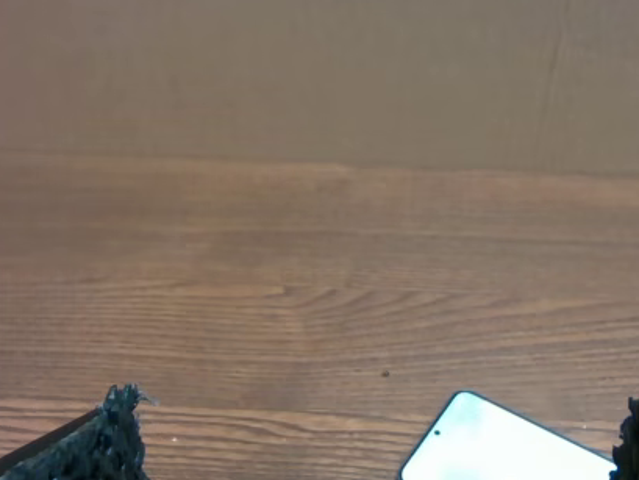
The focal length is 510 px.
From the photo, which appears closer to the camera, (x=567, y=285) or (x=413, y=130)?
(x=567, y=285)

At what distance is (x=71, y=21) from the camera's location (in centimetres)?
58.8

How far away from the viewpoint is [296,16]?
1.798ft

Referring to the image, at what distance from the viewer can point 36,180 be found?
0.602m

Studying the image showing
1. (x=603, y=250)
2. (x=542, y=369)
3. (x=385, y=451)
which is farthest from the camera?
(x=603, y=250)

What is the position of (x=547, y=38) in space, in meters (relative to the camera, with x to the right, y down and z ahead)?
(0.243, -0.215, 0.517)

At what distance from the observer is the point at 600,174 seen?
573mm

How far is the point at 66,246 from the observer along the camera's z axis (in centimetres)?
47.5

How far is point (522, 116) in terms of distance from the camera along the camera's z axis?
559mm

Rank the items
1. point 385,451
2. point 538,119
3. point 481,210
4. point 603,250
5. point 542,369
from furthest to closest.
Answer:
1. point 538,119
2. point 481,210
3. point 603,250
4. point 542,369
5. point 385,451

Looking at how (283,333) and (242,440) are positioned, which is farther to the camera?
(283,333)

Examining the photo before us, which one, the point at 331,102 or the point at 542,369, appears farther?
the point at 331,102

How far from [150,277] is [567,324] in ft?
1.070

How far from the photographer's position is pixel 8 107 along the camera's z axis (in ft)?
2.132

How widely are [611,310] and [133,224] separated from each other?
42.7 cm

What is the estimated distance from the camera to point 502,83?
1.790 ft

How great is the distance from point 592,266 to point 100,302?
0.398 meters

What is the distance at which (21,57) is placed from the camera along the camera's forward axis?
2.024 ft

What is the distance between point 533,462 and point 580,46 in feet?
1.482

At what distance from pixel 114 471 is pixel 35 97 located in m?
0.653

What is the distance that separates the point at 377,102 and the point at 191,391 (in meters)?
0.386

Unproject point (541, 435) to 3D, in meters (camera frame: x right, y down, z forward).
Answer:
(0.121, 0.107, 0.261)

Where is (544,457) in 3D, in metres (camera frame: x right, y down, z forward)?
(0.118, 0.114, 0.250)
